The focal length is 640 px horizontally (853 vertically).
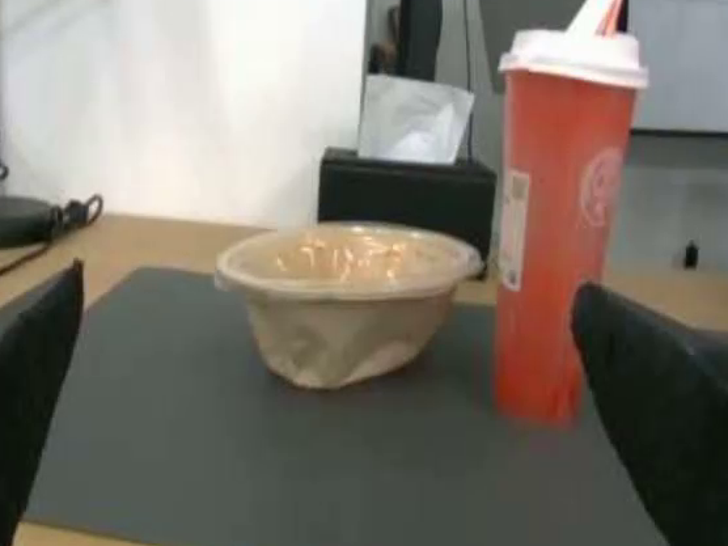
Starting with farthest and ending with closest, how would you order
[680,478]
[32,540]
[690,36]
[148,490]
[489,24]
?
[690,36] → [489,24] → [148,490] → [32,540] → [680,478]

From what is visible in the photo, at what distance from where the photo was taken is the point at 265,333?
44.1cm

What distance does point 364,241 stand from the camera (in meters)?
0.551

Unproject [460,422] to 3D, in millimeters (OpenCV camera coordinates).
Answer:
(62, 75, 433)

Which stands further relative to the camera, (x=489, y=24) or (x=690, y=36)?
(x=690, y=36)

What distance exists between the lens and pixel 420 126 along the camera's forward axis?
78.2 cm

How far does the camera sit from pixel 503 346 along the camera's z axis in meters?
0.450

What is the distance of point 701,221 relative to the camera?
301.0 centimetres

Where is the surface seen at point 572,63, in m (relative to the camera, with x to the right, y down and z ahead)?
(0.120, -0.092, 0.394)

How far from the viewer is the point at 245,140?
89.4 centimetres

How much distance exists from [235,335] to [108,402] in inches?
5.47

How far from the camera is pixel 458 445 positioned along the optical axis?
0.405m

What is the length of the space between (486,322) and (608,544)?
0.957ft

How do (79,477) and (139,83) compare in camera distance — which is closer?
(79,477)

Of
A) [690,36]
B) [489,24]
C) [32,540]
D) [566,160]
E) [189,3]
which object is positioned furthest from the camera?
[690,36]

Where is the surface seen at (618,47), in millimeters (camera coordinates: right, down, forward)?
(150, -101, 407)

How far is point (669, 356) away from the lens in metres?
0.104

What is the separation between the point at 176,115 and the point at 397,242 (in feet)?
1.550

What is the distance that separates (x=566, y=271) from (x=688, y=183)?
2.864m

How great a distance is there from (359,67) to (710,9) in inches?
94.60

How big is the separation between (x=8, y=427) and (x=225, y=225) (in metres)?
0.801

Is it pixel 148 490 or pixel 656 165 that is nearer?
pixel 148 490

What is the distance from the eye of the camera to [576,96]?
399 millimetres
